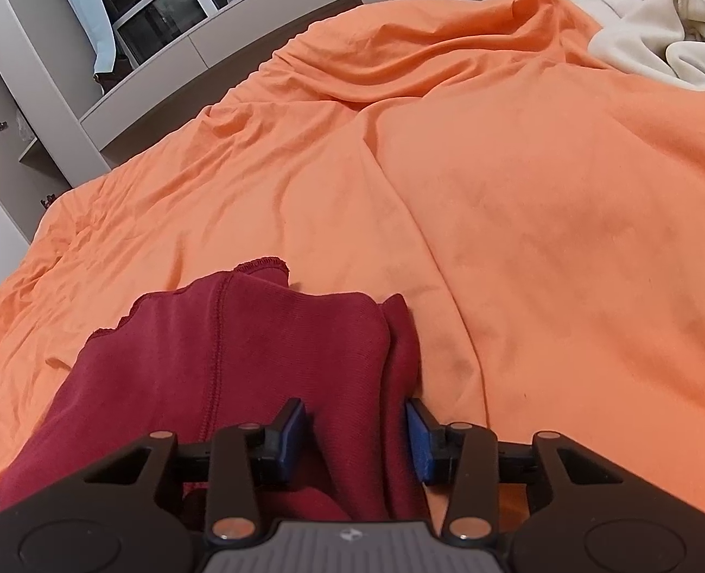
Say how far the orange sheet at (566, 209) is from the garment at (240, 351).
6.4 inches.
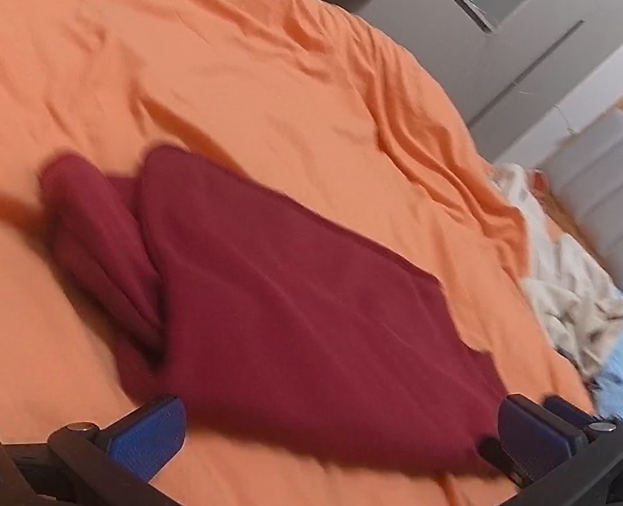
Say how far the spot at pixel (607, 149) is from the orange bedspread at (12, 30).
67.9 inches.
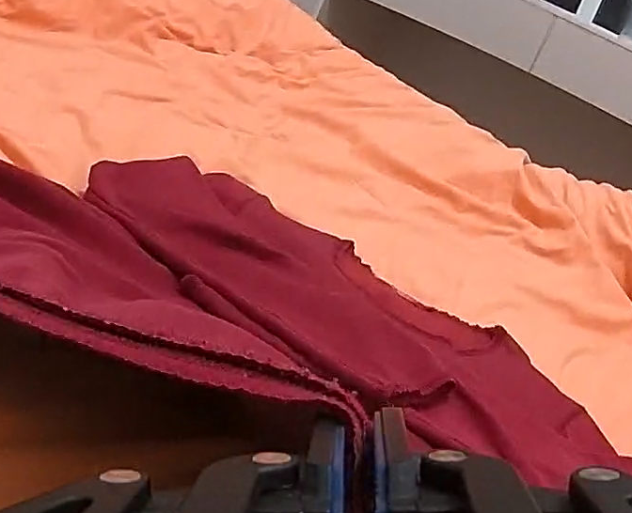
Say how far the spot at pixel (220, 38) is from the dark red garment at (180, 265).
37.4 inches.
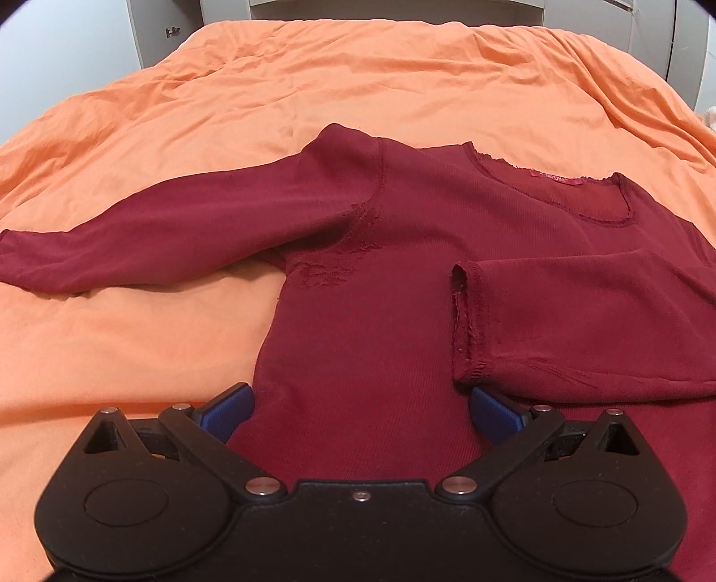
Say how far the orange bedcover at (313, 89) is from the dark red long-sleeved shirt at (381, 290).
18.1 inches.
